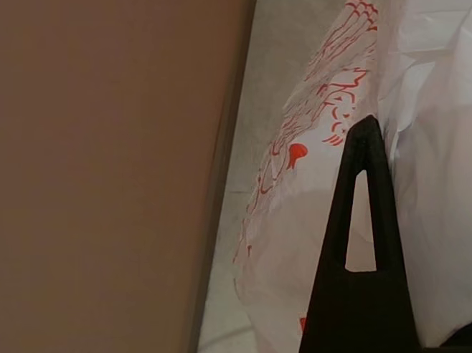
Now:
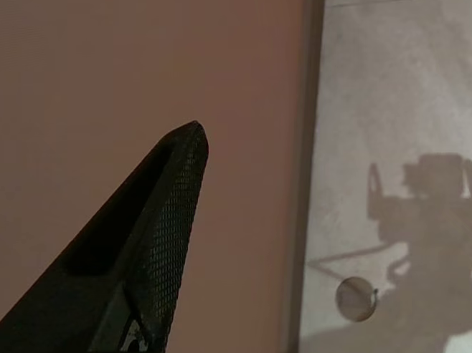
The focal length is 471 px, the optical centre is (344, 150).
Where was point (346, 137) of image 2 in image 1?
[234, 308]
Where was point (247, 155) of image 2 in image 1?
[144, 333]
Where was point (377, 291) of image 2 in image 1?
out of view
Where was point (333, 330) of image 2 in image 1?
out of view
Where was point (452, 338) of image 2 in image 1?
out of view
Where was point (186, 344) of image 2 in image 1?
out of view
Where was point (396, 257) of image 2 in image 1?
out of view
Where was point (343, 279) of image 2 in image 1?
out of view
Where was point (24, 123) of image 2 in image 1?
out of view
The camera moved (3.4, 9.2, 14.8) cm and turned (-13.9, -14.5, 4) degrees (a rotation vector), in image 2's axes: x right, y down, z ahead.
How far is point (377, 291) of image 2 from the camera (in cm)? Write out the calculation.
Match in image 1: out of view, so can't triangulate
Depth by eye ≈ 65.4 cm
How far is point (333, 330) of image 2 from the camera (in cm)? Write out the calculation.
Match in image 1: out of view, so can't triangulate
Depth by eye ≈ 67.3 cm
